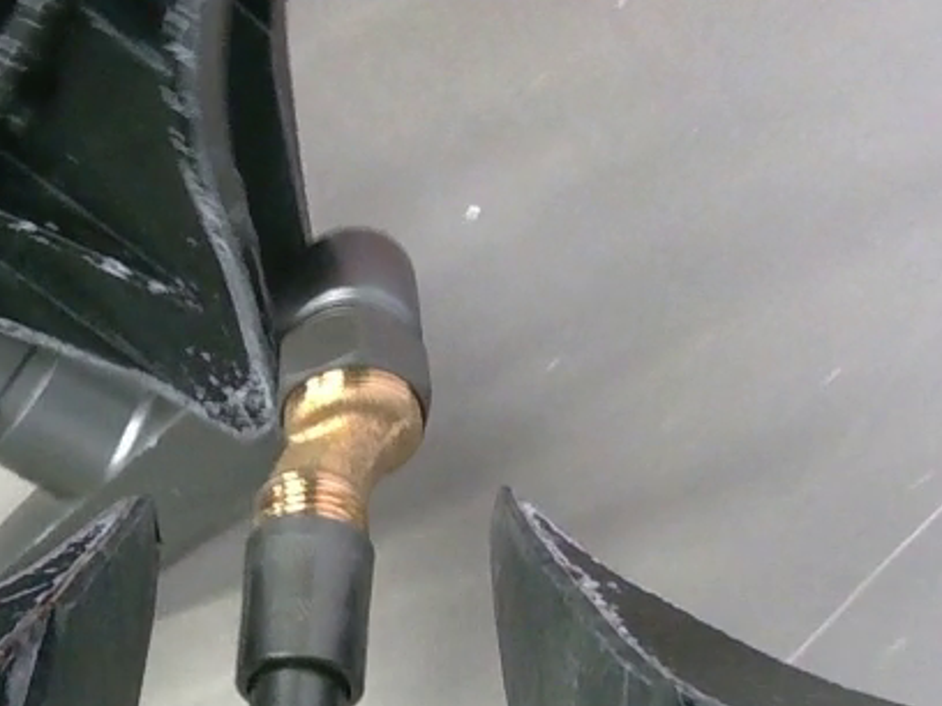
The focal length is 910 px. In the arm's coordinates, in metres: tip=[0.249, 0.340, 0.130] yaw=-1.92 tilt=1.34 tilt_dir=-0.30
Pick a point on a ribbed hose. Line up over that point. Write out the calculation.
Ribbed hose: pixel (296, 702)
Spot straight below the gripper: (331, 524)
Gap right in the picture ≈ -0.003 m
Gap up in the picture ≈ -0.029 m
Picture right, in the arm's axes = (cos(yaw), sin(yaw)) = (cos(-1.92), sin(-1.92)) = (-0.342, -0.940)
Picture up, in the arm's axes = (-sin(yaw), cos(yaw)) = (0.940, -0.342)
Move = gap right * picture right + gap up * picture up = -0.003 * (-0.342, -0.940) + (-0.029) * (0.940, -0.342) = (-0.026, 0.013) m
New position = tip + move = (0.249, 0.340) + (-0.026, 0.013) = (0.223, 0.353) m
Distance to move = sqrt((-0.026)^2 + 0.013^2) = 0.029 m
Already lined up (within 0.02 m)? 0.029 >= 0.02, so no
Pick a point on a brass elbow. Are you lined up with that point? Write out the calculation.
Brass elbow: pixel (354, 423)
Spot straight below the gripper: (331, 524)
Gap right in the picture ≈ 0.003 m
Gap up in the picture ≈ 0.021 m
Picture right, in the arm's axes = (cos(yaw), sin(yaw)) = (cos(-1.92), sin(-1.92)) = (-0.342, -0.940)
Picture up, in the arm's axes = (-sin(yaw), cos(yaw)) = (0.940, -0.342)
Move = gap right * picture right + gap up * picture up = 0.003 * (-0.342, -0.940) + 0.021 * (0.940, -0.342) = (0.019, -0.010) m
New position = tip + move = (0.249, 0.340) + (0.019, -0.010) = (0.268, 0.330) m
Distance to move = sqrt(0.019^2 + (-0.010)^2) = 0.021 m
Lined up (within 0.02 m)? 0.021 >= 0.02, so no
